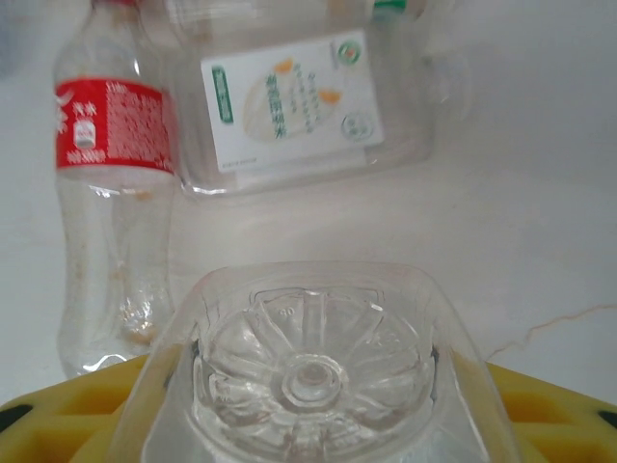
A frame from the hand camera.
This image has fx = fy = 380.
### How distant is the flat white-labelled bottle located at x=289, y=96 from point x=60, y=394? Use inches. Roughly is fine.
7

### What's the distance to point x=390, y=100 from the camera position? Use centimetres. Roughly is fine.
19

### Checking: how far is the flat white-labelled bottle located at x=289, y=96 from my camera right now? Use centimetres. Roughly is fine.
20

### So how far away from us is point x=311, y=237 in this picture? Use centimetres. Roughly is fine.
24

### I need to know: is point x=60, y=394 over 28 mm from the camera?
Yes.

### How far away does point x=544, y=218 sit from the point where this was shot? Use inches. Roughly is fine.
9

